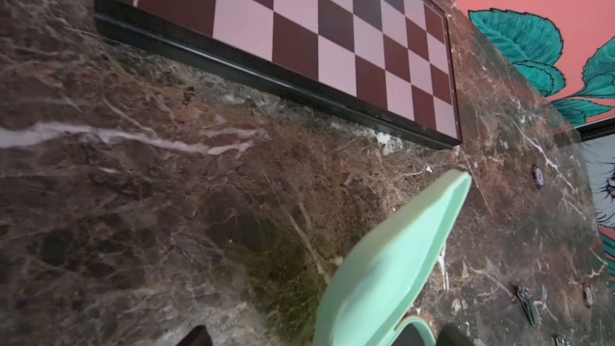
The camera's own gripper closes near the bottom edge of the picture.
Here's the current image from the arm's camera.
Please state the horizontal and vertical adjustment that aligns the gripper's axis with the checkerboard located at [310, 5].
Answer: 7 millimetres to the left and 103 millimetres up
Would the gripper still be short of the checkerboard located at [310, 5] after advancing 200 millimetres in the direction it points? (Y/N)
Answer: N
